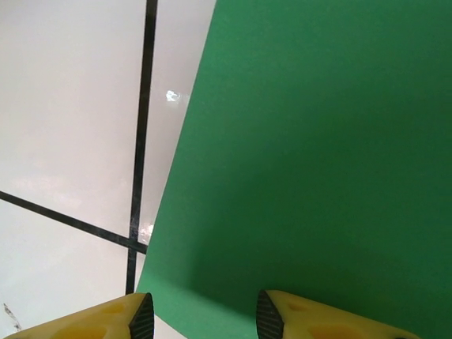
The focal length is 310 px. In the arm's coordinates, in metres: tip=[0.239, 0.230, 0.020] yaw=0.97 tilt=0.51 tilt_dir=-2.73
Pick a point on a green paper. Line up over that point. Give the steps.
Green paper: pixel (308, 187)
Going straight down, the gripper lands at: (219, 291)
Gap right in the picture ≈ 0.026 m
Gap up in the picture ≈ 0.036 m
Picture right, in the arm's axes = (cos(yaw), sin(yaw)) = (cos(0.97), sin(0.97)) = (0.565, 0.825)
Picture up, in the arm's axes = (-sin(yaw), cos(yaw)) = (-0.825, 0.565)
Move = gap right * picture right + gap up * picture up = 0.026 * (0.565, 0.825) + 0.036 * (-0.825, 0.565) = (-0.015, 0.042) m
Target = tip + move = (0.239, 0.230) + (-0.015, 0.042) = (0.224, 0.272) m
Length of the move = sqrt((-0.015)^2 + 0.042^2) = 0.045 m
Lined up before the move (within 0.02 m)? 0.045 >= 0.02, so no
